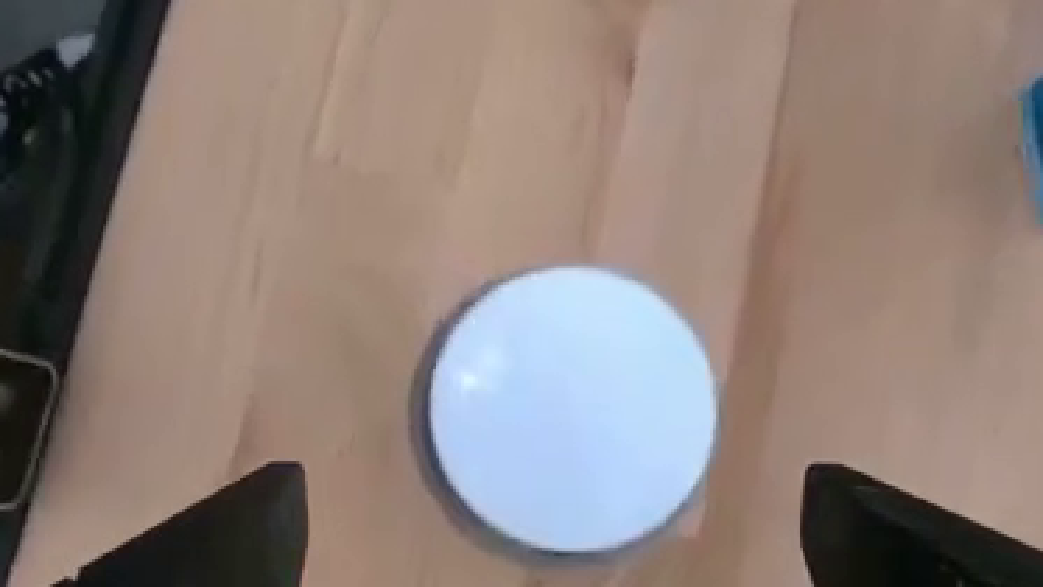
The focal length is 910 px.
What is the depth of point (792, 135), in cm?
27.9
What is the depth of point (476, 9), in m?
0.286
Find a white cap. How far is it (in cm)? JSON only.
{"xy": [571, 409], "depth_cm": 15.3}
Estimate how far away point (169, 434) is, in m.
0.269
